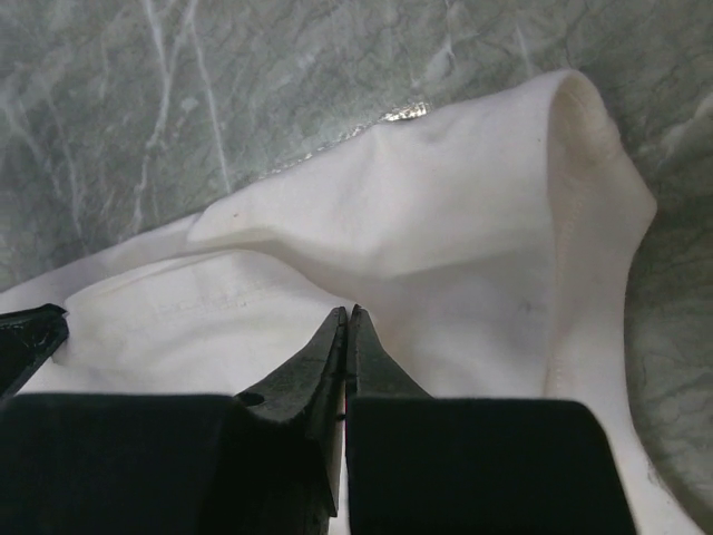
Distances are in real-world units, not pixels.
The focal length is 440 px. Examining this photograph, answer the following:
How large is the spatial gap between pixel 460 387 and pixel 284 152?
0.11 m

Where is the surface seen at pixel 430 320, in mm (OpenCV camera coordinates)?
(23, 20, 157)

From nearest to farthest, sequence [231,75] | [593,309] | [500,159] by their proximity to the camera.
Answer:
1. [500,159]
2. [593,309]
3. [231,75]

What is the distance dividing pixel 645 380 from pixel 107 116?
24.9cm

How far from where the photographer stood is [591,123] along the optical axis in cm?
11.8

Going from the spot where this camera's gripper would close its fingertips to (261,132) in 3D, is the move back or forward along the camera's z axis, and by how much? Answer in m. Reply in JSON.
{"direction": "forward", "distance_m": 0.025}

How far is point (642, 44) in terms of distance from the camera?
0.12 meters

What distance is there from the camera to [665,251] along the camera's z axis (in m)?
0.14

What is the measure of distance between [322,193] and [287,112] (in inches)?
1.43

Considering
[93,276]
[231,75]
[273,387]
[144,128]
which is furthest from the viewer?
[93,276]

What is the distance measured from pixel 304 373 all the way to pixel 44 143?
8.76 inches

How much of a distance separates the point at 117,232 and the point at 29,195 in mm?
66

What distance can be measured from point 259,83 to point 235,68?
1.2cm

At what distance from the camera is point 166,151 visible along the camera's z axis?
0.20m

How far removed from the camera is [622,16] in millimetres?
120

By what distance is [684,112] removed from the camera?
12.2 cm

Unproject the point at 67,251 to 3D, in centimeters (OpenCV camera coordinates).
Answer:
(-17.1, -0.8, 24.8)

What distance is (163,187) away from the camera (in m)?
0.20

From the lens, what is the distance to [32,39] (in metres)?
0.20

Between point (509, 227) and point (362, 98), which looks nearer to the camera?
point (509, 227)

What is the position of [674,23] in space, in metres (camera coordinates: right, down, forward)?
(0.083, -0.065, 0.116)

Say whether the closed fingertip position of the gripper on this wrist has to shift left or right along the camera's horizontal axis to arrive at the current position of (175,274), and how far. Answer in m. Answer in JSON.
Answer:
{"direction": "left", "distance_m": 0.076}

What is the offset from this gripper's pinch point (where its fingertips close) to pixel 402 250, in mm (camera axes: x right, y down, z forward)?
(18, -24, 3)

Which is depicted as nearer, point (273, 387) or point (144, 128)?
point (273, 387)

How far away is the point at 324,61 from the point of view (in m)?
0.16

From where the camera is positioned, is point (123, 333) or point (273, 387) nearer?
point (273, 387)

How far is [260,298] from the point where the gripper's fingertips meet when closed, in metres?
0.04
